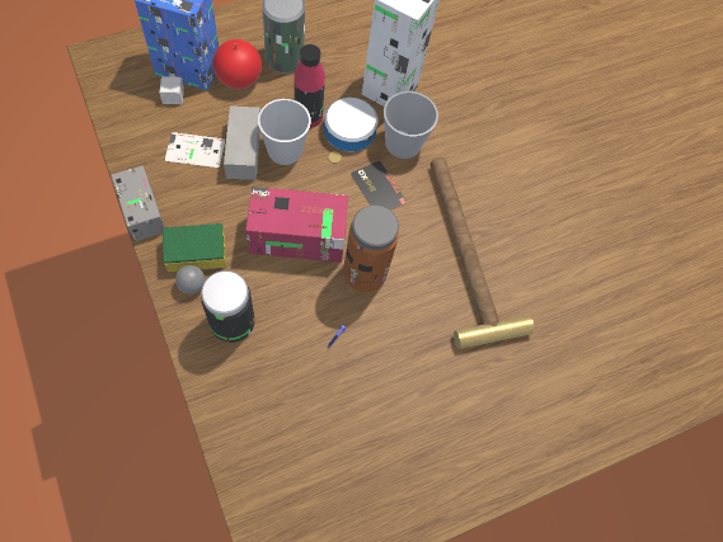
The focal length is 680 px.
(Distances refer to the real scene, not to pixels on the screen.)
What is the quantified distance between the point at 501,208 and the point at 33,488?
4.009ft

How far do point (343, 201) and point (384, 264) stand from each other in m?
0.119

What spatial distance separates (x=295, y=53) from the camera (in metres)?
1.102

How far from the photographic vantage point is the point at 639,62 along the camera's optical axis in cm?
121.5

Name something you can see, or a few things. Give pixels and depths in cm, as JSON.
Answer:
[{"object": "hammer", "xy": [474, 272], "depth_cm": 99.2}, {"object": "can", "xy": [283, 29], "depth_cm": 104.5}, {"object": "box", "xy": [399, 36], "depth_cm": 97.9}, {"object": "cube", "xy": [172, 90], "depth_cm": 106.7}]

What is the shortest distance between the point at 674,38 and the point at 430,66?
454 mm

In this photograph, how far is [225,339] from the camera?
0.925 metres

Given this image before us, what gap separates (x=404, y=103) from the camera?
106.4 cm

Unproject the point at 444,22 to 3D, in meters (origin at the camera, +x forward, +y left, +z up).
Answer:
(1.215, -0.146, 0.441)

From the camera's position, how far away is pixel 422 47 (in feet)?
3.414

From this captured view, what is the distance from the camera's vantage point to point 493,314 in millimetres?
968

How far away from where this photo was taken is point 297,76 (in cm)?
100.2

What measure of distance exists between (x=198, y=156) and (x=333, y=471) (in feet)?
1.715

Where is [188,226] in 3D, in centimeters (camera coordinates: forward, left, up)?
(96.8, 24.9, 6.4)

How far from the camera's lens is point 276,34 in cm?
105.7
